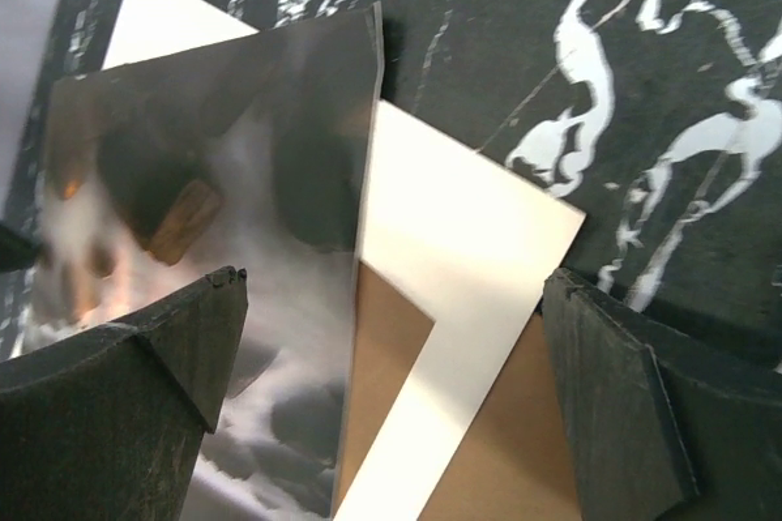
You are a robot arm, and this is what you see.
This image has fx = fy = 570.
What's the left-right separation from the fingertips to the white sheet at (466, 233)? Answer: 2.2 cm to the right, roughly.
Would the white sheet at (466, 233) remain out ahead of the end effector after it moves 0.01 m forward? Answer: Yep.
